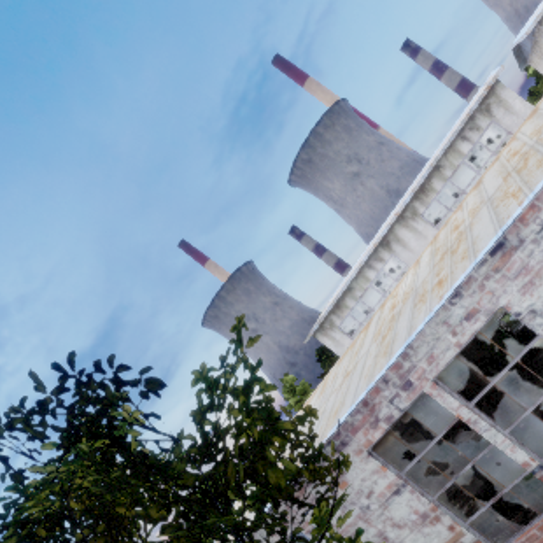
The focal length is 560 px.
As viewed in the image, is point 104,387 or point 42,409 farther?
point 104,387

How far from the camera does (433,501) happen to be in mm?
10032

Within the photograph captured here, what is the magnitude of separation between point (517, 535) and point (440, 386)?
3279 mm

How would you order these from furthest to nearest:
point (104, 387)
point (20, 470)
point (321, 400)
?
point (321, 400)
point (20, 470)
point (104, 387)

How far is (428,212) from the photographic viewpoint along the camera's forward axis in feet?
153

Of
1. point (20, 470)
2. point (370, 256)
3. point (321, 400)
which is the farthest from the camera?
point (370, 256)

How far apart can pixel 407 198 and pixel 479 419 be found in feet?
73.7

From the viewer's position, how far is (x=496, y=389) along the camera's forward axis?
59.4ft

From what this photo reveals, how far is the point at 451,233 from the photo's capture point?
1275cm

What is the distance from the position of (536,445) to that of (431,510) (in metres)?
2.33

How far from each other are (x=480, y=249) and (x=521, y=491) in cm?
776

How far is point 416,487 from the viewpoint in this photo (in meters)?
10.1

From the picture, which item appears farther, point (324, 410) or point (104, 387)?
point (324, 410)

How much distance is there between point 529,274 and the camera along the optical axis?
8656 mm

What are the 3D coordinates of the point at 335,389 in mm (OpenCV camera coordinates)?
(1574, 2945, 13328)

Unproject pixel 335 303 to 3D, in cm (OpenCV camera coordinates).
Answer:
(387, 219, 3369)

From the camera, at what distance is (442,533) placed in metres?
9.99

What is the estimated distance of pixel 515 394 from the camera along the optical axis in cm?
1900

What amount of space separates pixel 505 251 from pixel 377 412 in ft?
11.6

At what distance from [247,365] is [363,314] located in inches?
1487

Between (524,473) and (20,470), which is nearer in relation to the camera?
(20,470)

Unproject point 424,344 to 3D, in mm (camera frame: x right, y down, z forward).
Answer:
(2632, 1297, 9459)

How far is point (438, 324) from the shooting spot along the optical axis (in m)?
9.31
